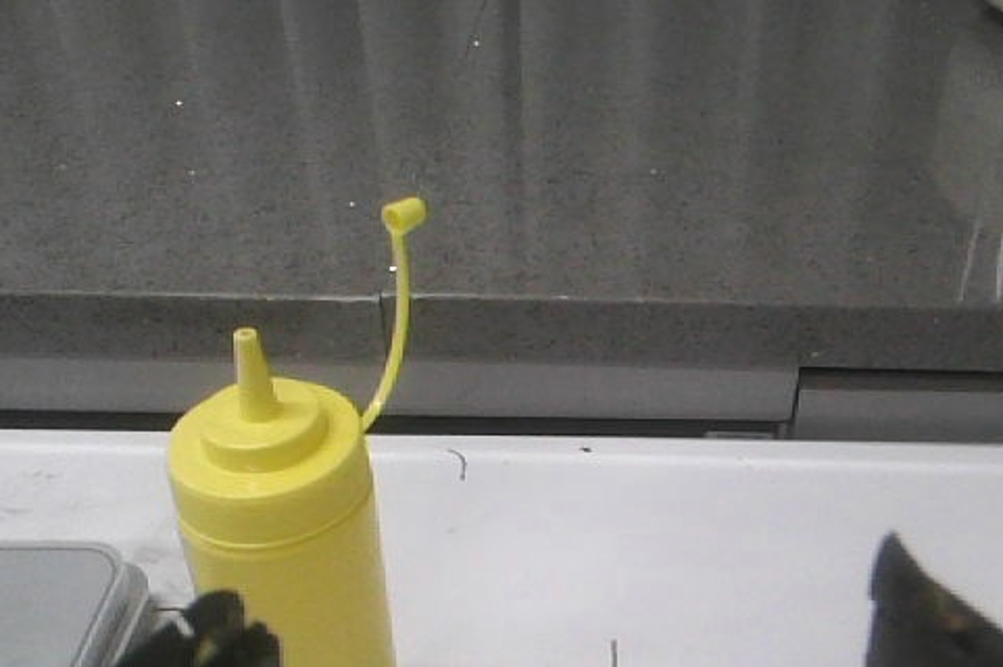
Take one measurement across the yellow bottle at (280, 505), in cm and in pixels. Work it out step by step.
Actual size ~ 6.0 cm
Edge pixels: (176, 501), (374, 509)
Apparent size = sqrt((374 - 176)**2 + (509 - 501)**2) = 198 px
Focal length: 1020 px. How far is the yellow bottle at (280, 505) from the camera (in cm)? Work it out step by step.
Distance from the camera = focal length * actual size / apparent size = 1020 * 6.0 / 198 = 30.9 cm
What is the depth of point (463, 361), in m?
0.553
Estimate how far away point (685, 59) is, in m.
0.846
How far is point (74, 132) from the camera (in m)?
0.713
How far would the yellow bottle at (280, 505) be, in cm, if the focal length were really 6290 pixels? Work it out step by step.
Distance from the camera = focal length * actual size / apparent size = 6290 * 6.0 / 198 = 190.6 cm
